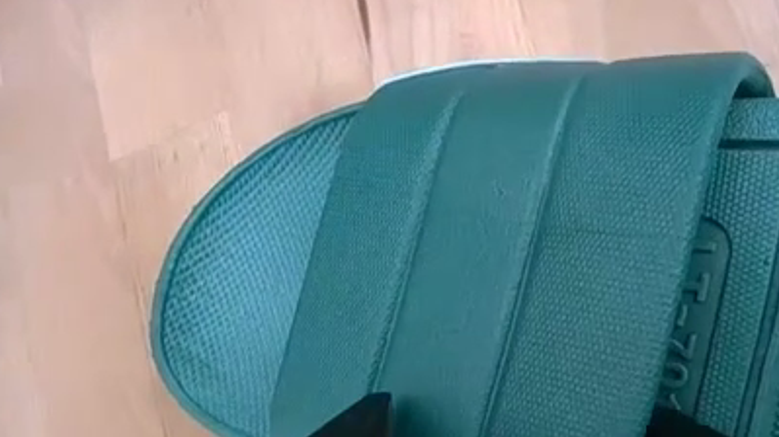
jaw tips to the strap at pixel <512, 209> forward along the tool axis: 11 mm
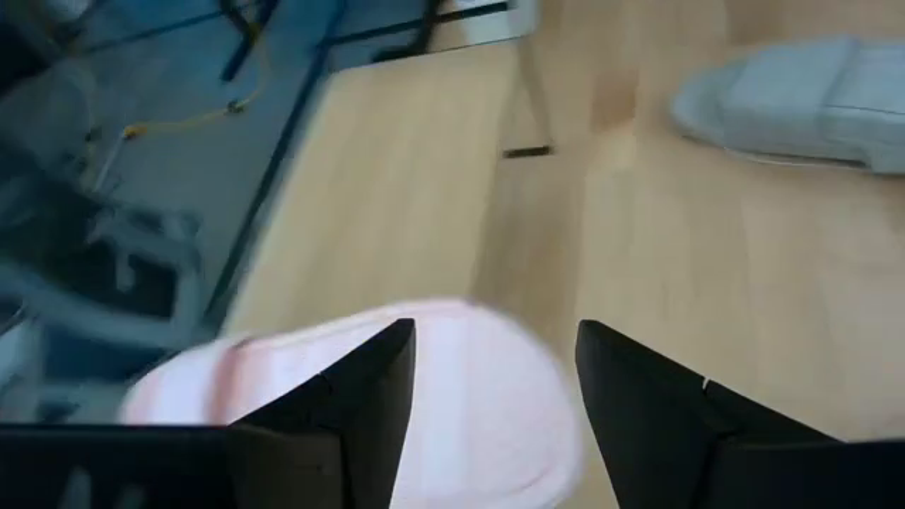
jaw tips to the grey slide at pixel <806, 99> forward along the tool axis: 293 mm
